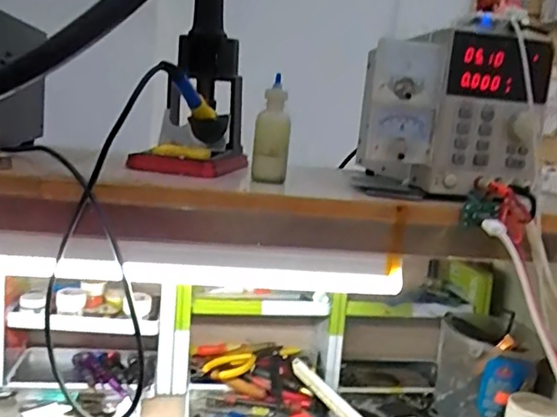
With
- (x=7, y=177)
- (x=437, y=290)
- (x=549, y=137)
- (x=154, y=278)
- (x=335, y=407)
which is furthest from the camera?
(x=549, y=137)

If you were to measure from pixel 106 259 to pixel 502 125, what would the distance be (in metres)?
0.38

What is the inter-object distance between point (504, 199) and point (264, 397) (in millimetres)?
390

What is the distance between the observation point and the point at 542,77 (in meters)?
0.54

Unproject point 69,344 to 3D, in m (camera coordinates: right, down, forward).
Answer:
(-0.292, 0.191, 0.789)

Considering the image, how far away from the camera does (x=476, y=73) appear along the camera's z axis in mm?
522

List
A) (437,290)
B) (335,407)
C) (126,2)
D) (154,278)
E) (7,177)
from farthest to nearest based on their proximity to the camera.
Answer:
(437,290)
(335,407)
(154,278)
(7,177)
(126,2)

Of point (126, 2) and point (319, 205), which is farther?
point (319, 205)

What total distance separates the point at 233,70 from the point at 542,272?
0.38 m

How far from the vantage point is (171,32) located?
0.57 m

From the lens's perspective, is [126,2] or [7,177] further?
[7,177]

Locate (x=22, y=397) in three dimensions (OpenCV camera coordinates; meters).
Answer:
(-0.309, 0.229, 0.682)

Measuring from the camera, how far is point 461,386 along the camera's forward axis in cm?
67.1

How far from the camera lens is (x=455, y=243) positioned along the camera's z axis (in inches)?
20.73

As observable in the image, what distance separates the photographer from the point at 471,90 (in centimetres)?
52.5

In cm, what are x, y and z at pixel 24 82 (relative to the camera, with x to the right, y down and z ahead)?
(-14.9, -7.4, 33.0)

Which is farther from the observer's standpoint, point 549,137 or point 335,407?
point 549,137

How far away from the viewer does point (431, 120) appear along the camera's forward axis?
0.53 metres

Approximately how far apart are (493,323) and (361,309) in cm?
17.3

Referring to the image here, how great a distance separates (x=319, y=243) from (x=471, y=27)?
0.820ft

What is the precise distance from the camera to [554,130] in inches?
62.60

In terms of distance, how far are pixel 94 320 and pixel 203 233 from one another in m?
0.28

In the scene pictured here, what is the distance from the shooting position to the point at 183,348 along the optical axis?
722mm
